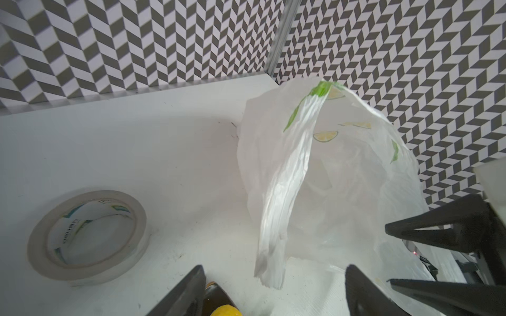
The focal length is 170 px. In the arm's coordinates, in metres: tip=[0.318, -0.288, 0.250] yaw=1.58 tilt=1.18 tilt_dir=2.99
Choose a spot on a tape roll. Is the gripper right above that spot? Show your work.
Tape roll: at (88, 240)
Going straight down, the gripper lands at: (209, 306)
Gap right in the image ≈ -0.178 m
Gap up in the image ≈ 0.068 m
Image right, in the arm's axes = (cos(yaw), sin(yaw)) = (cos(1.58), sin(1.58)) = (-0.009, 1.000)
Image up, in the arm's axes = (-sin(yaw), cos(yaw)) = (-1.000, -0.009)
Move = gap right · image right + gap up · image up = -0.178 · (-0.009, 1.000) + 0.068 · (-1.000, -0.009) = (-0.066, -0.179) m
Goal = tip + move = (0.318, -0.288) + (-0.066, -0.179) = (0.252, -0.467) m
Distance to move = √((-0.066)² + (-0.179)²) = 0.191 m
Lined up (within 0.02 m)? 0.191 ≥ 0.02, so no
